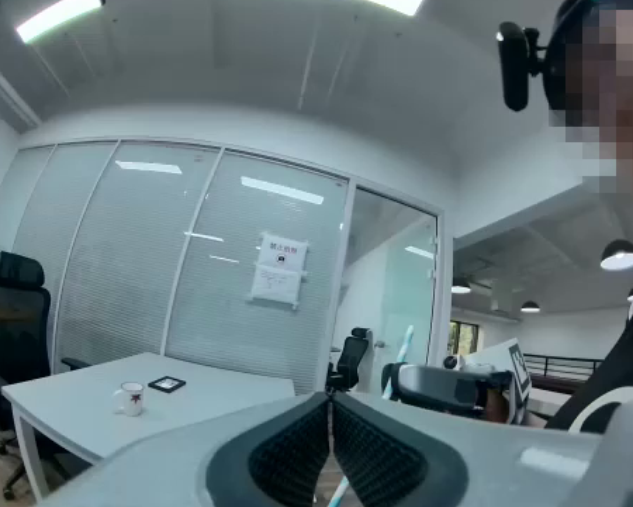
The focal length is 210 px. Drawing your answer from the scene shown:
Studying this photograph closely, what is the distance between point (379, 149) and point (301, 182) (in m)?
0.873

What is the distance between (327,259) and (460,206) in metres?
1.498

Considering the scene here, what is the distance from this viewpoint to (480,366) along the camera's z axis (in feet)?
0.565

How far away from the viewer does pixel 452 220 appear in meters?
1.907

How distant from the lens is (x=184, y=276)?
1.352 m

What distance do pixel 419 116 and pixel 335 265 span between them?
2069mm

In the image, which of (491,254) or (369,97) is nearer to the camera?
(369,97)

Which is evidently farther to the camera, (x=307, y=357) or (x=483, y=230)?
(x=483, y=230)

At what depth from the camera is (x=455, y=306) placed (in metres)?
3.816

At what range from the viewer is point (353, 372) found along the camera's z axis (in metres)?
1.448

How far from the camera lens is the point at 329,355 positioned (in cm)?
137.7

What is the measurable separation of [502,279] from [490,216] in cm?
325.7

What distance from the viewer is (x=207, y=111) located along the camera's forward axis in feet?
5.736

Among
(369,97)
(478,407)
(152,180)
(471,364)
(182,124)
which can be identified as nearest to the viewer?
(478,407)

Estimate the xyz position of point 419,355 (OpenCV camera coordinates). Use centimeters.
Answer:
(89.2, 85.7, 155.8)

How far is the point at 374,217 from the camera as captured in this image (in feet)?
5.984

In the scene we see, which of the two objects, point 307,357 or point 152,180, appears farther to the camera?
point 152,180

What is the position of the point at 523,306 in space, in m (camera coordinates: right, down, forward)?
(4.792, 1.021, 3.545)

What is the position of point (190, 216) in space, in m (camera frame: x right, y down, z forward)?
(-0.924, -0.297, 1.475)

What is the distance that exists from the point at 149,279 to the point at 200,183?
0.803 meters

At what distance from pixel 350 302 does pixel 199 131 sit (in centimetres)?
194.3

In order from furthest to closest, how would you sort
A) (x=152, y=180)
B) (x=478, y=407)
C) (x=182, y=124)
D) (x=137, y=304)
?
(x=182, y=124)
(x=152, y=180)
(x=137, y=304)
(x=478, y=407)

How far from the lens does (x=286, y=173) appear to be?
1.711 m
